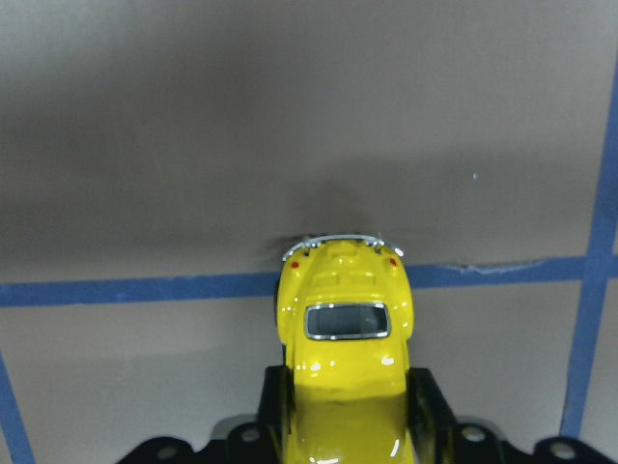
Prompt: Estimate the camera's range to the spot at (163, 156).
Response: Approx. 161 millimeters

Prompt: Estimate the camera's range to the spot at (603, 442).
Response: Approx. 210 millimeters

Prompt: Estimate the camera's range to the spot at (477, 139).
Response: Approx. 160 millimeters

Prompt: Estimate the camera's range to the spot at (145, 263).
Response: Approx. 175 millimeters

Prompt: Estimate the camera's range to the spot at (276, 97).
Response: Approx. 154 millimeters

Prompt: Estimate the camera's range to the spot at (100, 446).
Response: Approx. 205 millimeters

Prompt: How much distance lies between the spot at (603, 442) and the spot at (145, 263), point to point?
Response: Approx. 223 millimeters

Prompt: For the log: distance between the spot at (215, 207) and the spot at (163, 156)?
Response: Approx. 26 millimeters

